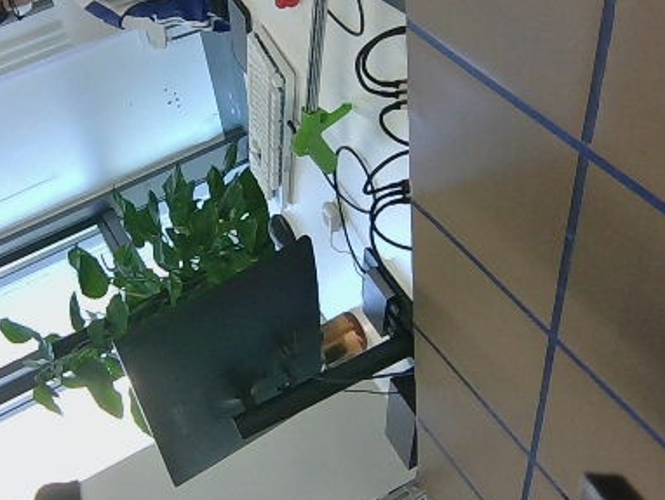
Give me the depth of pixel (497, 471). 111.5 centimetres, roughly.
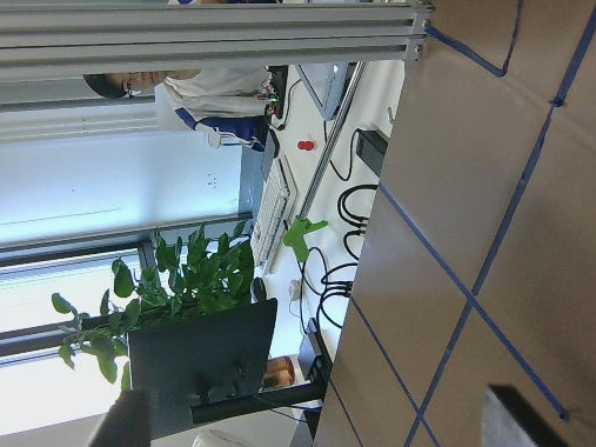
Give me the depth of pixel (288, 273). 150.0 centimetres, roughly.
